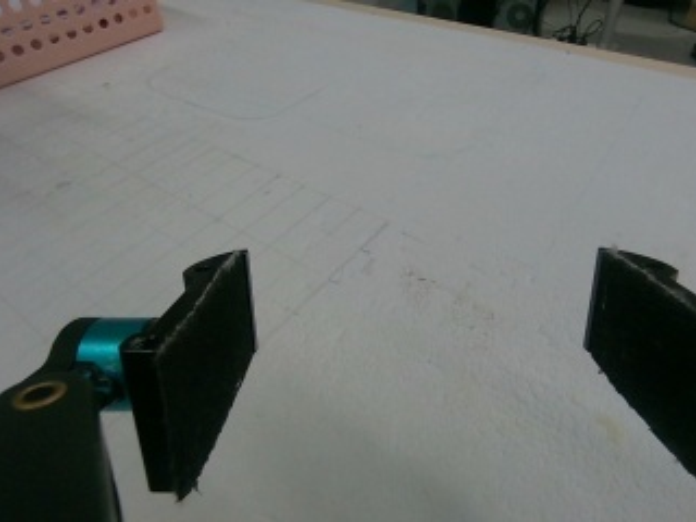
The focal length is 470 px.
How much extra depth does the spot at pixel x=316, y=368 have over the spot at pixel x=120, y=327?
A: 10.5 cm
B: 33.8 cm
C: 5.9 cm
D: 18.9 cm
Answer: A
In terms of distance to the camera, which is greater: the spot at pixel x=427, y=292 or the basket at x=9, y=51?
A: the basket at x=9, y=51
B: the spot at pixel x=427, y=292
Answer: A
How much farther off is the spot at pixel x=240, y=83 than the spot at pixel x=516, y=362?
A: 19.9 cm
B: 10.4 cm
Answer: A
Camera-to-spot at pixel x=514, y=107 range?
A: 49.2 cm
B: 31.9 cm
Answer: B
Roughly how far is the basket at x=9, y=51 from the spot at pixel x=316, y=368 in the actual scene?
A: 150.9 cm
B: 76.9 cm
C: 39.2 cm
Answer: C
